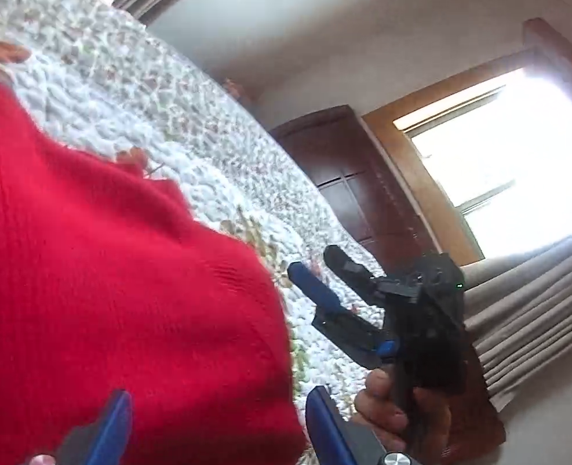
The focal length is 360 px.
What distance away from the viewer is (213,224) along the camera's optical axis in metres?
0.327

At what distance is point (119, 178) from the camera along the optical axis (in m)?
0.193

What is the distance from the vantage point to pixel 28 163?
130mm

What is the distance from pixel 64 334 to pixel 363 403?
0.794ft

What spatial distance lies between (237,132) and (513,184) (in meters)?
1.730

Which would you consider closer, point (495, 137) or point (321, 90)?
point (495, 137)

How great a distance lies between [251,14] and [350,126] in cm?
83.5

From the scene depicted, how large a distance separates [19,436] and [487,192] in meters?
1.980

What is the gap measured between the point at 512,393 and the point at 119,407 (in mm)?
1525

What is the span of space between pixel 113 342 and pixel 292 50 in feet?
7.648

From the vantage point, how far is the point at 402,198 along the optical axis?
1640mm

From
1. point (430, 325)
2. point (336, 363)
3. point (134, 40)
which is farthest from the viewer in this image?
point (336, 363)

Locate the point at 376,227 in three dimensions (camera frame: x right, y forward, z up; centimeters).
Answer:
(41.3, 158.2, 3.2)

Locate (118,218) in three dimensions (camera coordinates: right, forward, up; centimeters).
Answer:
(-9.2, 18.3, 1.0)

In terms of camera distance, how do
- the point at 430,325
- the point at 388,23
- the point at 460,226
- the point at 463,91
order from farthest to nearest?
the point at 388,23, the point at 463,91, the point at 460,226, the point at 430,325

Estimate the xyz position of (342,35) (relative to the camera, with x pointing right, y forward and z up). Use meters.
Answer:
(0.430, 2.104, 1.321)

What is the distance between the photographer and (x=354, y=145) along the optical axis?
1.819 m

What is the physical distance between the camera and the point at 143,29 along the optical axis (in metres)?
0.358

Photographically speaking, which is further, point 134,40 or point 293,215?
point 293,215

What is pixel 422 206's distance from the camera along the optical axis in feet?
5.414

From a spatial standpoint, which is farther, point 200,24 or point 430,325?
point 200,24

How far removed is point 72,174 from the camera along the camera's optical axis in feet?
0.547

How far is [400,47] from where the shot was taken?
203.8 centimetres
